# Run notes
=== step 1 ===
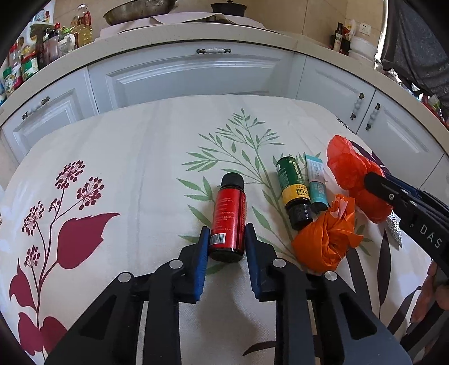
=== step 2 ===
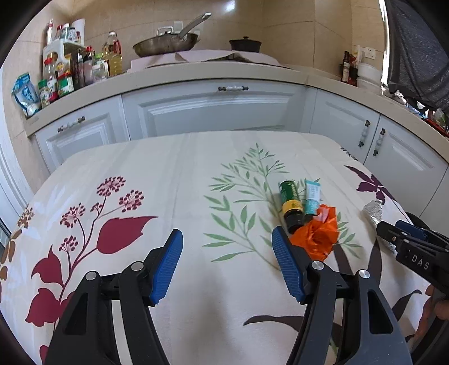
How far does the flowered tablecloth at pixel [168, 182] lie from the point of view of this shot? 24.1 cm
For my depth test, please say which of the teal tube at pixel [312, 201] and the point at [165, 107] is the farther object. the point at [165, 107]
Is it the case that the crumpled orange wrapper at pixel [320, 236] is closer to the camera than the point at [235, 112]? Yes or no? yes
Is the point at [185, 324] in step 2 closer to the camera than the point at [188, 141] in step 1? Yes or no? yes
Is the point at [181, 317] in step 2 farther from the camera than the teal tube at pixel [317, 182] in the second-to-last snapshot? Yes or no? no
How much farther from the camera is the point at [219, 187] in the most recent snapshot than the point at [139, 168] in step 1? 6.9 cm
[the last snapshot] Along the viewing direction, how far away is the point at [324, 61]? 66.4 cm
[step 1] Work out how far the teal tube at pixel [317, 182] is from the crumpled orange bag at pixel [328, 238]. 7.7 cm
